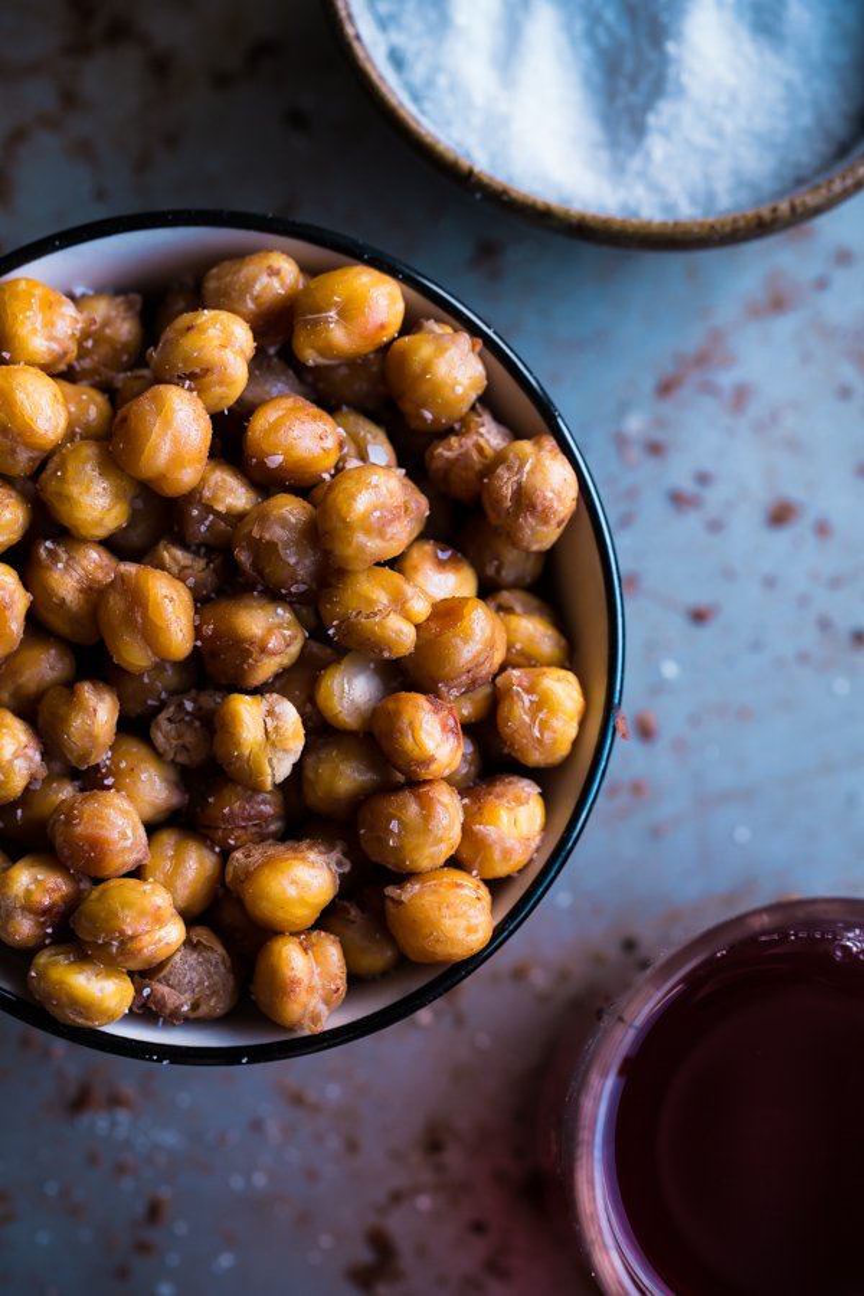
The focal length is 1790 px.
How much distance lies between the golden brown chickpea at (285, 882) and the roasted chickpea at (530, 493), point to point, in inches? They're about 1.8 inches apart.
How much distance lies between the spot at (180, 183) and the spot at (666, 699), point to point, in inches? They're about 3.4 inches apart.
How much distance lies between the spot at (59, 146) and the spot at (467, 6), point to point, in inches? They're about 2.1 inches apart.
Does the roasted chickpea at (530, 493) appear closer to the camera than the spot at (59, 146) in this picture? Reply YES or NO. YES.
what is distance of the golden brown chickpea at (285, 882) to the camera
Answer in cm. The depth is 17.5 centimeters.
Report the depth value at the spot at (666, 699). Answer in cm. It's 22.1 centimeters away.
